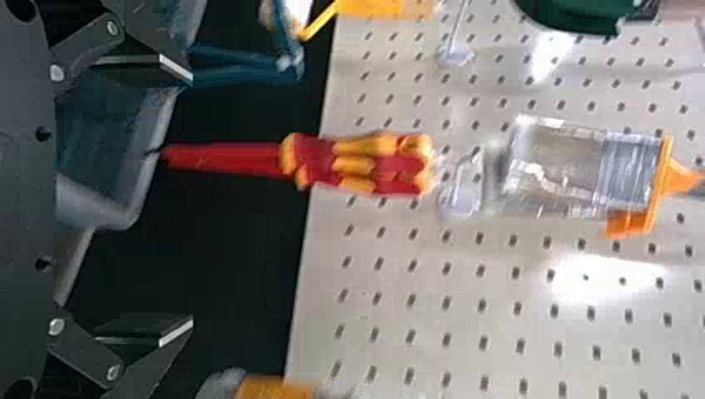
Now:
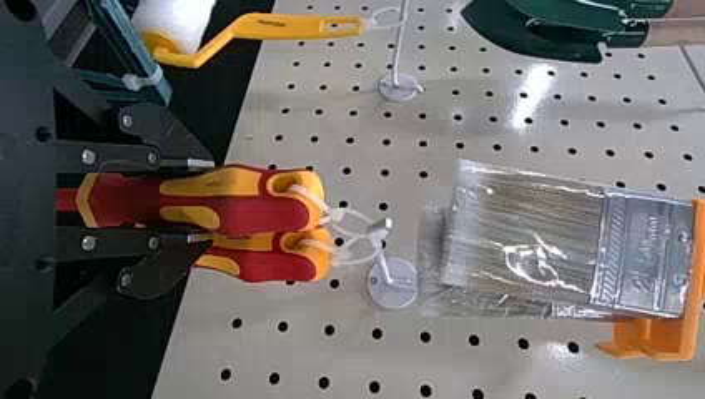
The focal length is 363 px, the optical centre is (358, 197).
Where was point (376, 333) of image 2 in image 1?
[446, 235]
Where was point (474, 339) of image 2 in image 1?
[513, 238]
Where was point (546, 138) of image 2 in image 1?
[571, 95]
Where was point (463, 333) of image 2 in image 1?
[506, 233]
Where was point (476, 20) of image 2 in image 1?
[523, 3]
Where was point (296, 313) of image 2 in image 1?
[390, 223]
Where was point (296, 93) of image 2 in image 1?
[372, 61]
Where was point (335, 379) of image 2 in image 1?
[420, 263]
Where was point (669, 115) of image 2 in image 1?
[673, 74]
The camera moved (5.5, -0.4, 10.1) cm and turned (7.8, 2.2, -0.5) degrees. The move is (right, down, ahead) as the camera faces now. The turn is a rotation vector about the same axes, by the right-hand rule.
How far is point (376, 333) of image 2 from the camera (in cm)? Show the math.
Match in image 1: (446, 235)
Lens distortion: small
Without the rotation = (446, 235) rotated by (-7.8, -2.2, 0.5) degrees = (433, 286)
Disparity in x = 433 - 376 = 57 px
Pixels from centre = 433 - 358 = 75 px
Depth = (focal length · move right - pixels from centre · move ahead) / disparity = (363 · 5.5 - 75 · 10.1) / 57 = (1996.5 - 757.5) / 57 = 1239 / 57 = 21.7 cm
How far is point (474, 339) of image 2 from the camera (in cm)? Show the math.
Match in image 1: (513, 238)
Lens distortion: small
Without the rotation = (513, 238) rotated by (-7.8, -2.2, 0.5) degrees = (500, 289)
Disparity in y = 289 - 339 = -50 px
Pixels from centre = 289 - 197 = 92 px
Depth = (focal length · move down - pixels from centre · move ahead) / disparity = (363 · (-0.4) - 92 · 10.1) / (-50) = (-145.2 - 929.2) / (-50) = -1074.4 / (-50) = 21.5 cm
